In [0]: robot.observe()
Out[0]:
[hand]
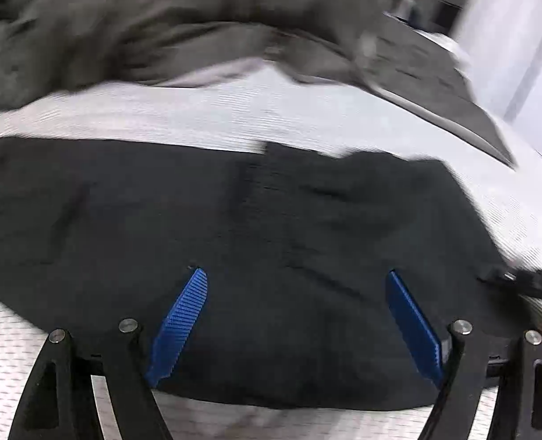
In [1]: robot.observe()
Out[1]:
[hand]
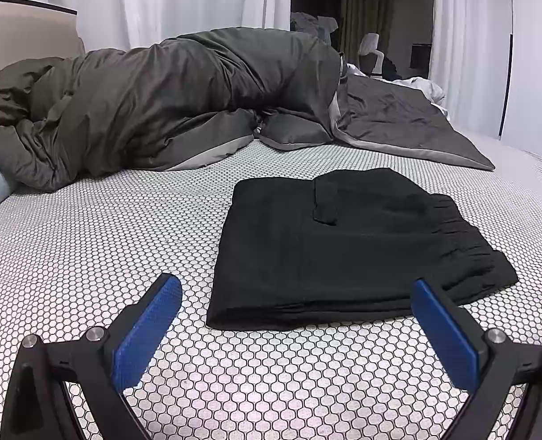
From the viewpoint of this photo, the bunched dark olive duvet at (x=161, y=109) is 23 in away.
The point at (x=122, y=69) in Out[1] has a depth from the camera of 21 in.
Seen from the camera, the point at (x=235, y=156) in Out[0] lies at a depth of 12 in.
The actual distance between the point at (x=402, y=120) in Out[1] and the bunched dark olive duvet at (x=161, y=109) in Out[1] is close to 34 in.
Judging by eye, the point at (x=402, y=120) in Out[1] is 37 in from the camera.
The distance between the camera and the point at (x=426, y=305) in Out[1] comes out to 4 in.
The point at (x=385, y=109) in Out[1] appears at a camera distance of 37 in.
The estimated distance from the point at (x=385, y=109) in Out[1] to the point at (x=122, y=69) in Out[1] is 36 in.
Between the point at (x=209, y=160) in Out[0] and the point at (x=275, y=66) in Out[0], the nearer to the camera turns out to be the point at (x=209, y=160) in Out[0].
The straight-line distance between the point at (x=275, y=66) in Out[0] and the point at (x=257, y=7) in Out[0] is 6 in.
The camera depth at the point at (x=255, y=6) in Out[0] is 19 in.
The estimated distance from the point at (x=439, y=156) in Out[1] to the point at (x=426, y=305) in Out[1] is 33 in.
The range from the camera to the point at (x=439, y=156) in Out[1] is 29 in.
